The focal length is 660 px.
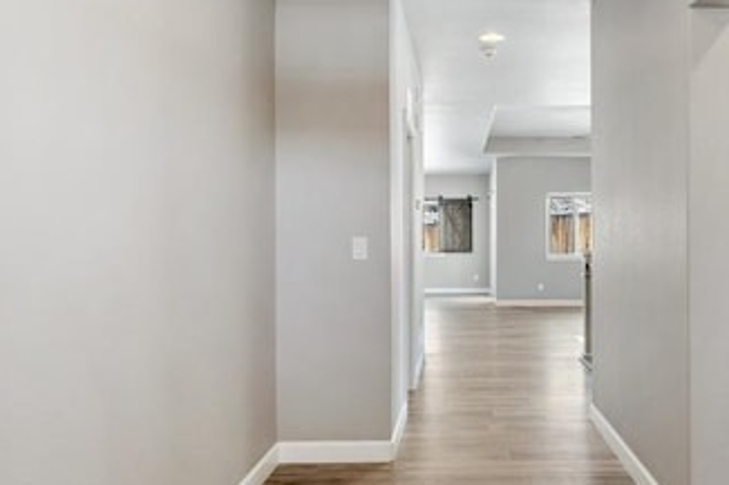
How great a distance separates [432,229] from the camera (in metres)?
14.5

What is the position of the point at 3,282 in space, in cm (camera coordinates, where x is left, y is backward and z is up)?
(75, -157, -8)

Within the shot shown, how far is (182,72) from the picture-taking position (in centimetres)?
246

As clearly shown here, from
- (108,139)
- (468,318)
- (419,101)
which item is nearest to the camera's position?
(108,139)

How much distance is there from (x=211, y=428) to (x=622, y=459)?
2109mm

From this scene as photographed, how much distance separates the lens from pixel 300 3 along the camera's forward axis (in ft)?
11.9

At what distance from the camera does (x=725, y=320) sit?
2335 millimetres

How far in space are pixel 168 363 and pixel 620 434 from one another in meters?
2.41

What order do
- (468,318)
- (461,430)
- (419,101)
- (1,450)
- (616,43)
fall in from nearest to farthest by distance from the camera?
(1,450), (616,43), (461,430), (419,101), (468,318)

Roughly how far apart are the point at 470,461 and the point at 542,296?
822 cm

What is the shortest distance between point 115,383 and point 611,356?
8.84 feet

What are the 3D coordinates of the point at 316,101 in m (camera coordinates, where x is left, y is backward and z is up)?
(0.23, -3.63, 0.77)

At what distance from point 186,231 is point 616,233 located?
2.29 meters

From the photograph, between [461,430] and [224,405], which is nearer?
[224,405]

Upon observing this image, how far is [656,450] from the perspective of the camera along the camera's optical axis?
2817 millimetres

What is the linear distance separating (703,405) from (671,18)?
154cm

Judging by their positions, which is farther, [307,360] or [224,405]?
[307,360]

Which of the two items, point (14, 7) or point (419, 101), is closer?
point (14, 7)

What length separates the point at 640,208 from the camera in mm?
3015

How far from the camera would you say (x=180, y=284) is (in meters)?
2.45

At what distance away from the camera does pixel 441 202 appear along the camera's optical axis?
1438 cm

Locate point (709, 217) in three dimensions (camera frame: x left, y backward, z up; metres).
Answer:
(-1.32, -2.32, 0.09)

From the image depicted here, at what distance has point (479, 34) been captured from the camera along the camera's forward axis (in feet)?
15.6
